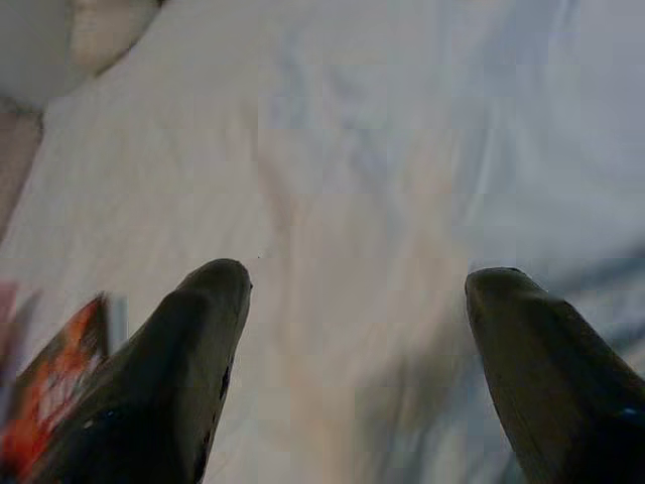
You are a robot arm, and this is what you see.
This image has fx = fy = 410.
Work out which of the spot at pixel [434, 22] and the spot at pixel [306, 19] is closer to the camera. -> the spot at pixel [434, 22]
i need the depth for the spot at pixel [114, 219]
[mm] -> ~548 mm
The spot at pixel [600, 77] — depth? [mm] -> ~228 mm
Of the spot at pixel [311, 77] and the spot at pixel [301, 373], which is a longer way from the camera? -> the spot at pixel [311, 77]
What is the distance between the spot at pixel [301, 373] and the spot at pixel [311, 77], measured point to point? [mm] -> ~298 mm
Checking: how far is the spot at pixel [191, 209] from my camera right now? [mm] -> ~431 mm
